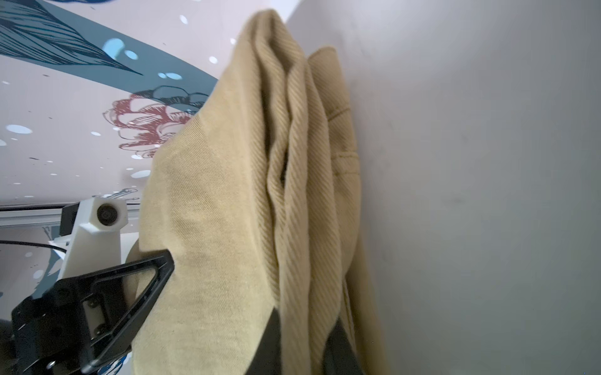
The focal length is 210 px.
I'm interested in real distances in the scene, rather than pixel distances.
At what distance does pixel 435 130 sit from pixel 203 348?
0.576 feet

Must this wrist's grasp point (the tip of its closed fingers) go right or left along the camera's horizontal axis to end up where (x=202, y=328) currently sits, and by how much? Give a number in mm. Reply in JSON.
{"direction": "left", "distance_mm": 64}

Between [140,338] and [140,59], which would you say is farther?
[140,59]

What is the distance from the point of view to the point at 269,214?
83mm

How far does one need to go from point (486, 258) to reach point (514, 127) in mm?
45

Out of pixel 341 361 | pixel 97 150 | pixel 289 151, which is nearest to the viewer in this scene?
pixel 341 361

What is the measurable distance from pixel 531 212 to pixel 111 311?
24.2cm

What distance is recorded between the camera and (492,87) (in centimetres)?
7.7

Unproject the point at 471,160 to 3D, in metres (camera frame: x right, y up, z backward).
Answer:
(0.067, 0.009, -0.082)

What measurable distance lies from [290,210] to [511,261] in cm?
7.9

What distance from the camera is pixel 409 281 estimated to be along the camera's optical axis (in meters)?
0.10

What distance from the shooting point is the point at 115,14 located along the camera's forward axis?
0.611 feet

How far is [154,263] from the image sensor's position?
0.16 m

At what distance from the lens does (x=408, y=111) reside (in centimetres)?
9.8

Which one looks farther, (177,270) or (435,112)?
(177,270)

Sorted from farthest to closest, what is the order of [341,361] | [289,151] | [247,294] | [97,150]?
[97,150]
[247,294]
[289,151]
[341,361]

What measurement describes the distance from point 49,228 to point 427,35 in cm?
83.7

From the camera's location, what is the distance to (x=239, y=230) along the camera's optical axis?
0.13 m

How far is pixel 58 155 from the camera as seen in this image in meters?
0.36

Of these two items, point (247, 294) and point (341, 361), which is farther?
point (247, 294)

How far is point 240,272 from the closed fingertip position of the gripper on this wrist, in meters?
0.05

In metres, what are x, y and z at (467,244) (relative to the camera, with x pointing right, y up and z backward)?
(0.066, -0.021, -0.083)

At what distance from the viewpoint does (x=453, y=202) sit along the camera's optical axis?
0.09 metres

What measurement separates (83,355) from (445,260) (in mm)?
223

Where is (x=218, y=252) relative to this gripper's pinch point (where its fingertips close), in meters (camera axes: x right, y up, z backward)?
(-0.054, 0.010, -0.044)

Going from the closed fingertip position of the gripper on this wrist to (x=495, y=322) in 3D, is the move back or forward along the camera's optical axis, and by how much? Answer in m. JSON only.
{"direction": "back", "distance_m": 0.018}

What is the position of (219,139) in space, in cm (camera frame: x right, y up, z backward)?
(-5.3, 2.9, -14.0)
